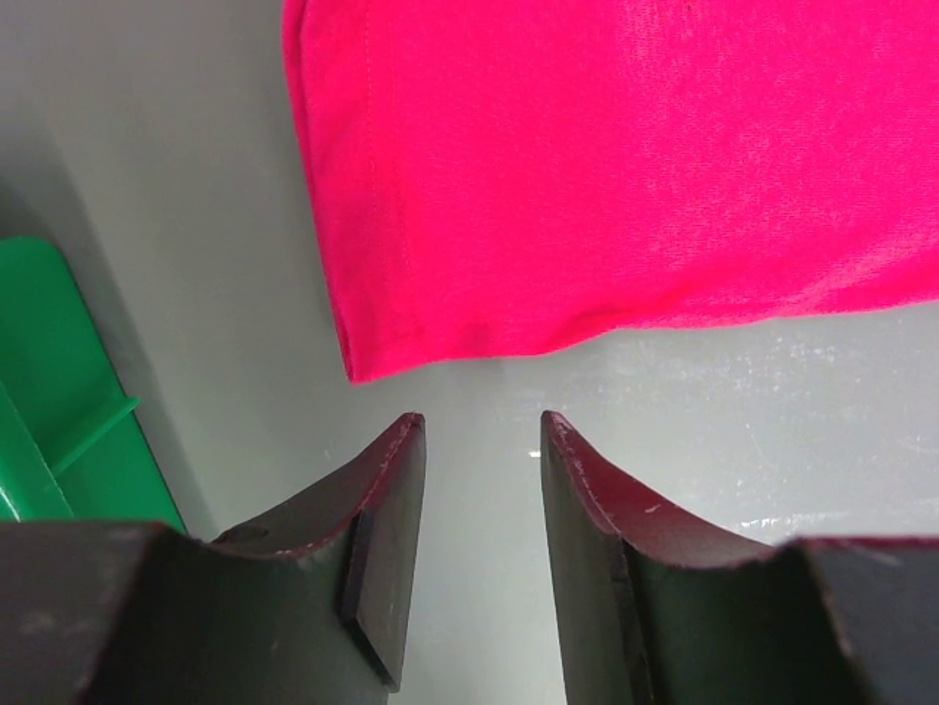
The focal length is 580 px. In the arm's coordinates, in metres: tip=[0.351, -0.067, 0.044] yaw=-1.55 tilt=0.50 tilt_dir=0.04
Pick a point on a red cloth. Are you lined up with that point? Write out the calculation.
Red cloth: at (543, 175)
Where the gripper would land: (482, 383)
Gap right in the picture: about 0.017 m
Gap up in the picture: about 0.061 m
Picture right, in the arm's axes = (cos(yaw), sin(yaw)) = (cos(-1.55), sin(-1.55)) = (0.021, -1.000)
Picture up, in the arm's axes = (-sin(yaw), cos(yaw)) = (1.000, 0.021)
Move = gap right * picture right + gap up * picture up = 0.017 * (0.021, -1.000) + 0.061 * (1.000, 0.021) = (0.061, -0.016) m
Target = tip + move = (0.351, -0.067) + (0.061, -0.016) = (0.412, -0.083) m
Distance to move = sqrt(0.061^2 + (-0.016)^2) = 0.063 m
Lined up (within 0.02 m)? 0.063 >= 0.02, so no
